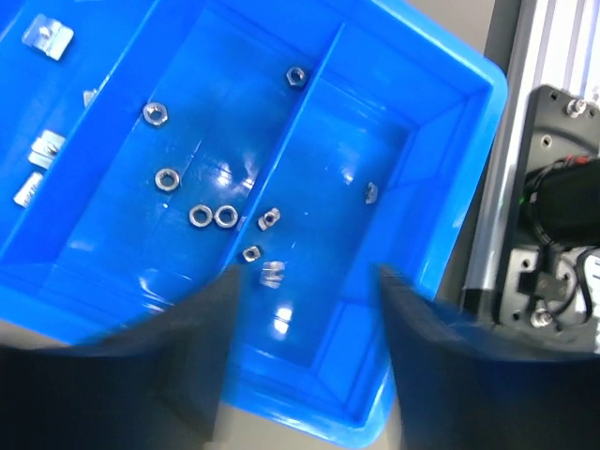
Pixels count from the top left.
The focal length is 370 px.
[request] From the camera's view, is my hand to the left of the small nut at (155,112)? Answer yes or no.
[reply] no
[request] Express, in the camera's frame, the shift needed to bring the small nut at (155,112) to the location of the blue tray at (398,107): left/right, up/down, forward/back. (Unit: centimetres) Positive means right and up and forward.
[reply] +15.3, +1.0, +2.4
